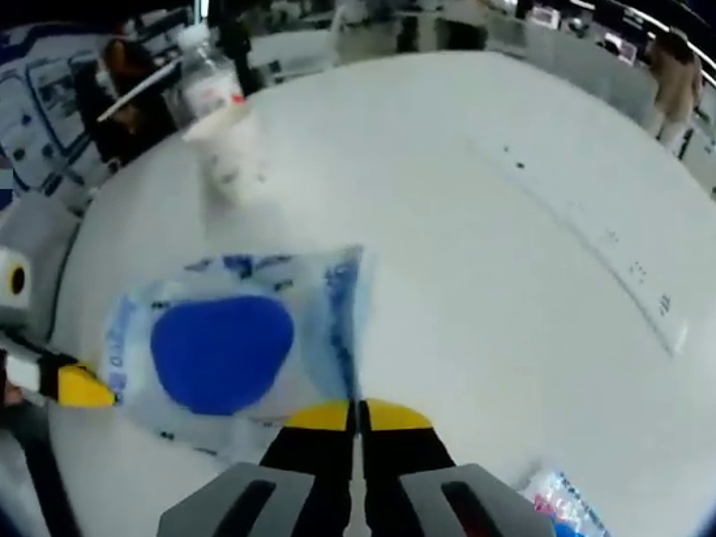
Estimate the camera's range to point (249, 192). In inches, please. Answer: 9in
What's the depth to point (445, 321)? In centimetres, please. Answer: 15cm
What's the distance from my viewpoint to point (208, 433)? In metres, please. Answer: 0.12m
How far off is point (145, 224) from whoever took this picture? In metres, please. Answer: 0.26m
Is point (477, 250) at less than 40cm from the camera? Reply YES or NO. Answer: YES
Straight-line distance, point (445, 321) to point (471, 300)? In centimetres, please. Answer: 2cm
